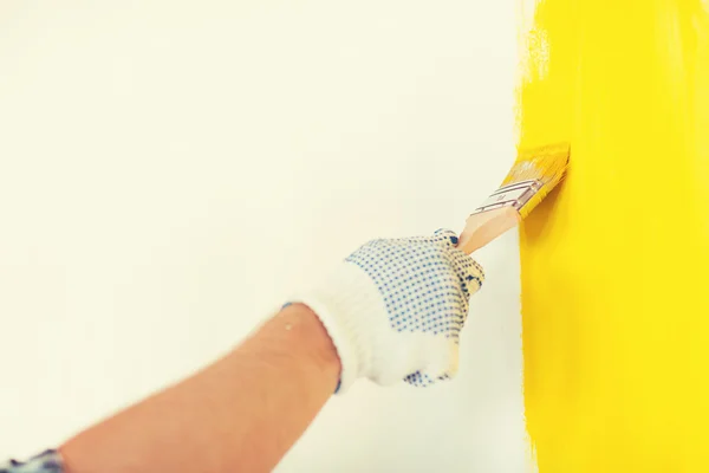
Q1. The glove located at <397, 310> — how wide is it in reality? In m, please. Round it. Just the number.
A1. 0.13

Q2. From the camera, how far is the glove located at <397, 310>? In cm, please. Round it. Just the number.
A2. 71

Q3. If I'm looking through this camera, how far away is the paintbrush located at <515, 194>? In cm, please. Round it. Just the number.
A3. 79

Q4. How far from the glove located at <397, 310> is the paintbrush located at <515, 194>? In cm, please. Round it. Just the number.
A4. 17

